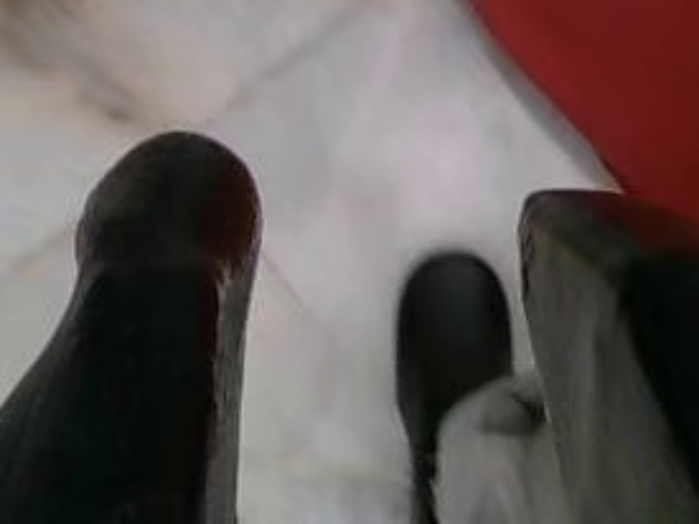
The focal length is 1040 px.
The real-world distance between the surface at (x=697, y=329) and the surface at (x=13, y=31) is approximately 0.628 meters.
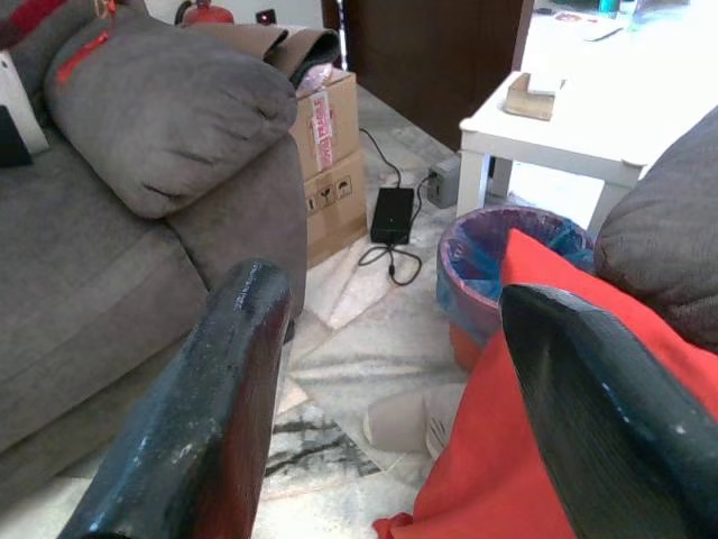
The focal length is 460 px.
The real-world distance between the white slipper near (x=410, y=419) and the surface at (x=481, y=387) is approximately 0.355 meters.
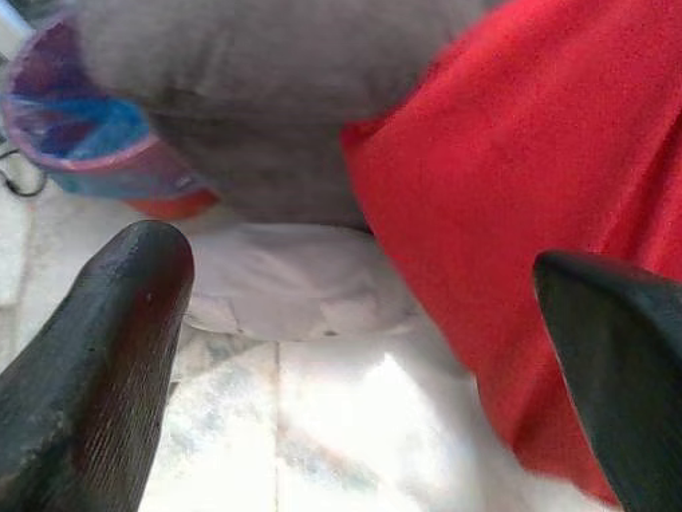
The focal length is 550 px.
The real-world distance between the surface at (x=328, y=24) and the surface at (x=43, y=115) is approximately 0.537 meters.
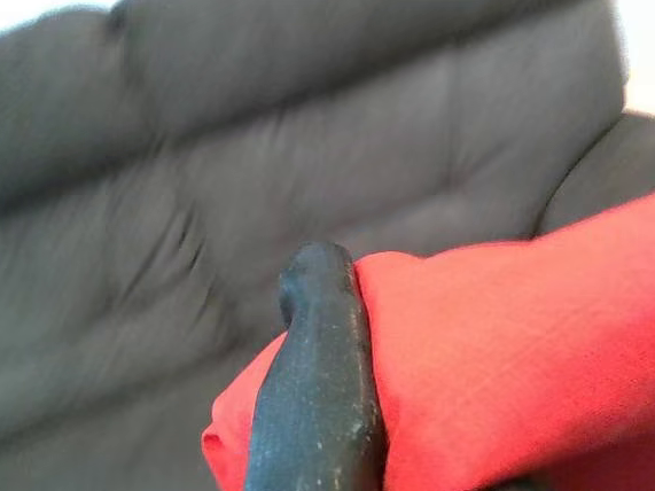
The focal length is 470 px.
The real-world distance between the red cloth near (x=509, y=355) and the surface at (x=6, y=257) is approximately 0.731 meters.
